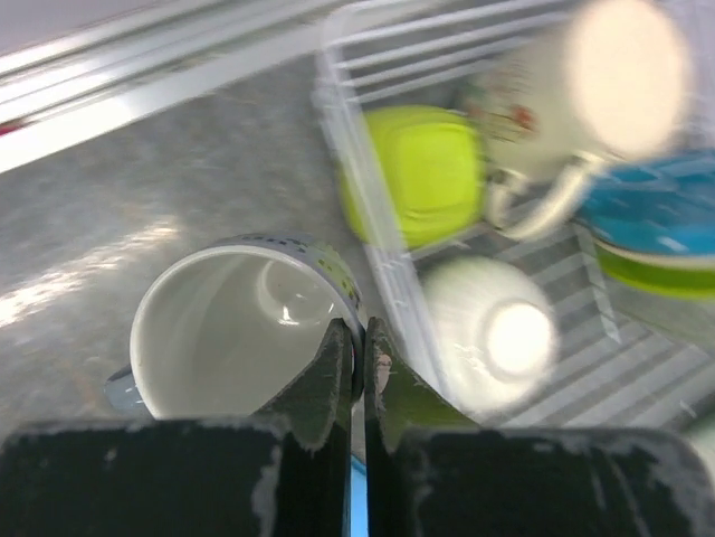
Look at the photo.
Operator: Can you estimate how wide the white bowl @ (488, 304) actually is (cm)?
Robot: Looks like 8.1 cm.
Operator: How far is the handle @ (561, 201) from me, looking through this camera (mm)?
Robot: Roughly 298 mm from the viewpoint.
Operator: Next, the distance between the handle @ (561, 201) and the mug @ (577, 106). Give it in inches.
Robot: Straight line: 2.2 in.
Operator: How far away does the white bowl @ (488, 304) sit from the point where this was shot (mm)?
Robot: The depth is 318 mm.
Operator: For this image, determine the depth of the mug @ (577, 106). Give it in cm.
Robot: It's 27.1 cm away.
